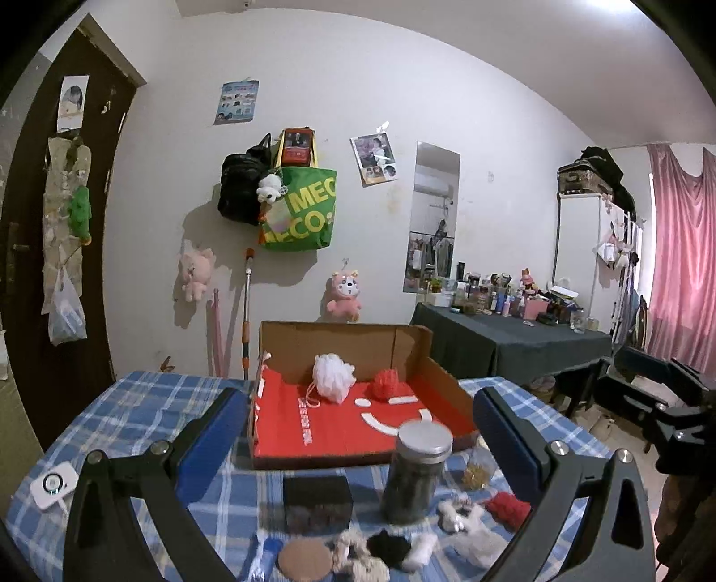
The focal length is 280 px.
Question: Checking: how far is pixel (567, 288) from my camera right now? [cm]
Answer: 162.9 cm

Question: Checking: how far is pixel (223, 151) from my camera right now? [cm]
Answer: 109.7 cm

Question: Checking: how far is pixel (264, 132) from my camera right now? [cm]
Answer: 112.5 cm

Question: Checking: how far is pixel (338, 362) from my camera right now? [cm]
Answer: 53.3 cm

Question: Checking: how far is pixel (161, 259) from my camera right now? [cm]
Answer: 114.3 cm

Question: Checking: how far is pixel (264, 169) from my camera right now? [cm]
Answer: 101.5 cm

Question: Please determine how far apart pixel (264, 169) and pixel (161, 259) are. [cm]
Answer: 71.7 cm

